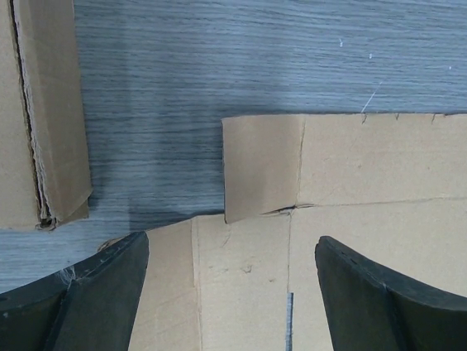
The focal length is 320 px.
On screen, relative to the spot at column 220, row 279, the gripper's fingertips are higher.
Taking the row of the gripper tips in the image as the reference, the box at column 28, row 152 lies above it.
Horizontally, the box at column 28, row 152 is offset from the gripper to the left.
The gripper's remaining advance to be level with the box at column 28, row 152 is 0.5 cm.
